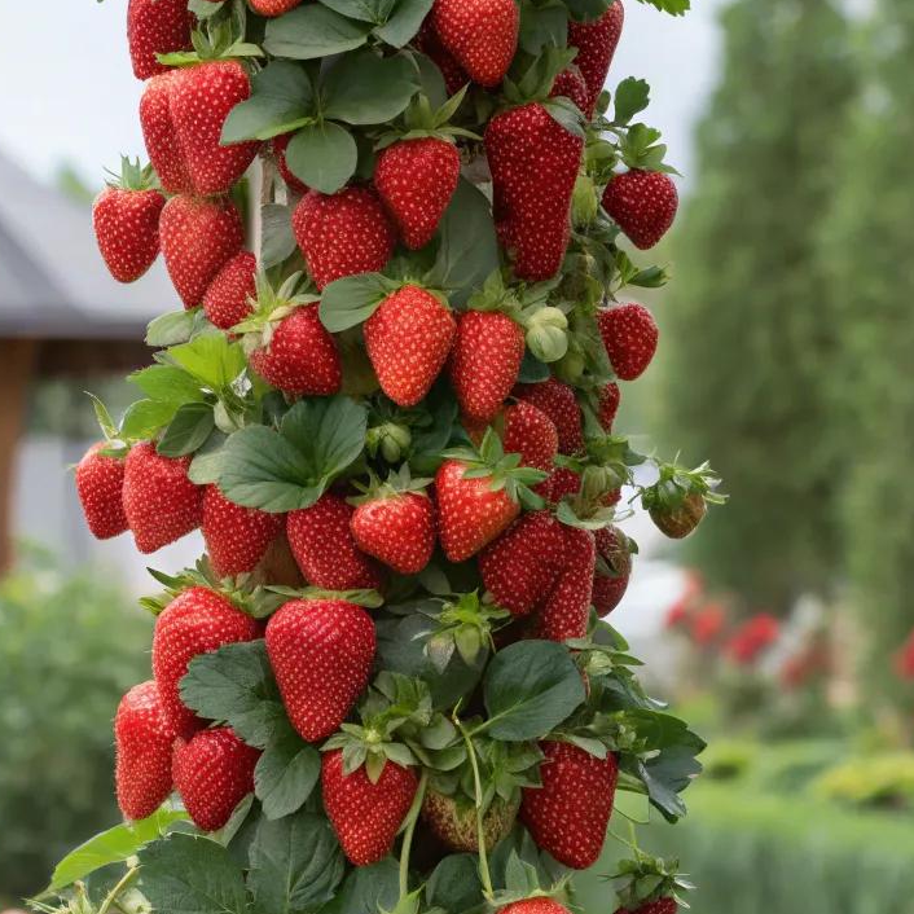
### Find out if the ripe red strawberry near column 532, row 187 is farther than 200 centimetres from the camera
No.

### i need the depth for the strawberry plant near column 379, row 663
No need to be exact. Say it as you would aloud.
One hundred fourteen centimetres.

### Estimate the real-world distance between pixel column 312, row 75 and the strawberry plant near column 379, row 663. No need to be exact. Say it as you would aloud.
Twenty centimetres.

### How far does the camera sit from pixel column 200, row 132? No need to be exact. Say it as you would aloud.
One hundred thirteen centimetres.

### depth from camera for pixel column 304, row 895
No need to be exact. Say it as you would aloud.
One hundred thirteen centimetres.

